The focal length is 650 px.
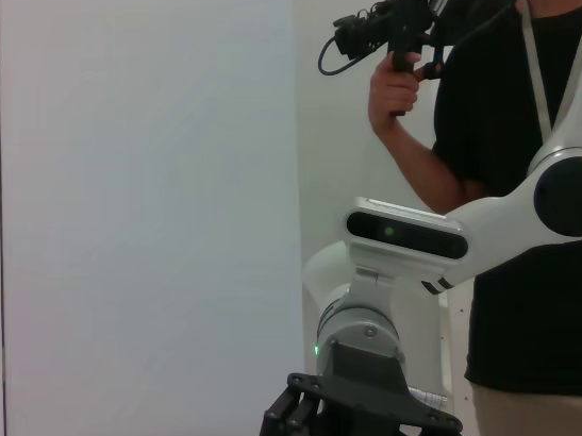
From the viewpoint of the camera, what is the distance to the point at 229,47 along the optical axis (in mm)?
917

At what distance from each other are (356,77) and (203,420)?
1350 mm

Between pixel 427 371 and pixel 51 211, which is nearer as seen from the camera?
pixel 51 211

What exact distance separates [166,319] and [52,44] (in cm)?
40.6

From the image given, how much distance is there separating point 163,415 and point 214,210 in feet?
0.940

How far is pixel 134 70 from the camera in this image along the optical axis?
89.2cm

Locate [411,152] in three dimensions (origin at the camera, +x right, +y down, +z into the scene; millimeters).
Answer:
(194, -106, 1048)

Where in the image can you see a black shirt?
(500,107)

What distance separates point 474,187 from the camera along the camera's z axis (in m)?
1.071

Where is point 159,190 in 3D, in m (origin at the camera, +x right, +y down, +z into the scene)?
(-0.182, -0.038, 0.890)

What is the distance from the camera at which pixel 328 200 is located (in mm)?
1975

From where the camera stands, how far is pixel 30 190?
86.5 cm

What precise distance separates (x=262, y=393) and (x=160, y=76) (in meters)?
0.465

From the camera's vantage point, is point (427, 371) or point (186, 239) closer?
point (186, 239)

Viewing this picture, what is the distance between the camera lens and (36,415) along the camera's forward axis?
0.855 m

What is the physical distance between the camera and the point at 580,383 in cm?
97.9

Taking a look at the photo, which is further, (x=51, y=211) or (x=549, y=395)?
(x=549, y=395)

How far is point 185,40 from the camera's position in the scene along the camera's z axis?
0.906m
